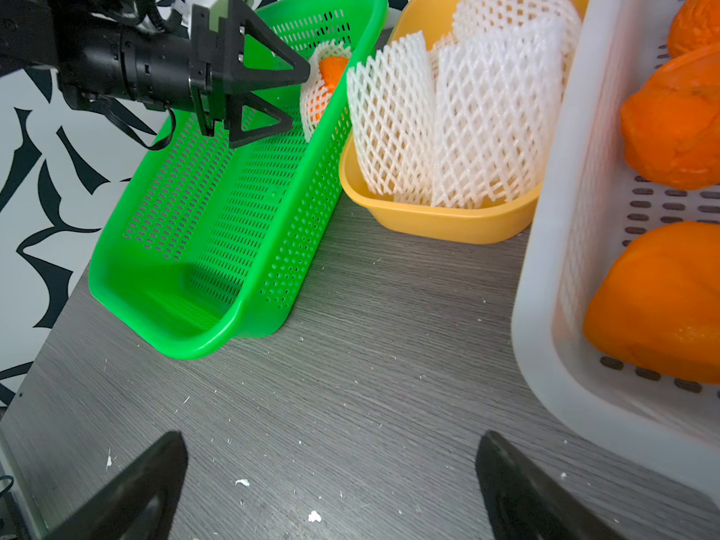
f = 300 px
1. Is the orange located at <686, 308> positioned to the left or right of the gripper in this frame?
Confirmed: right.
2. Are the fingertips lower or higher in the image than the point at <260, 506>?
The fingertips are higher in the image.
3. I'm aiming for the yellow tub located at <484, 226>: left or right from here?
Pretty sure it's right.
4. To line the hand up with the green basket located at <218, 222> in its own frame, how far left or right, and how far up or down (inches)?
It's 6.6 inches left and 1.6 inches down.
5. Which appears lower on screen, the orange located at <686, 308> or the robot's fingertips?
The robot's fingertips are lower in the photo.
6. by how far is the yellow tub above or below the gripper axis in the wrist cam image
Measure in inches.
Should be 0.9 inches up.
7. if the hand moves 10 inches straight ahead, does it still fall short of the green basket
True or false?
true
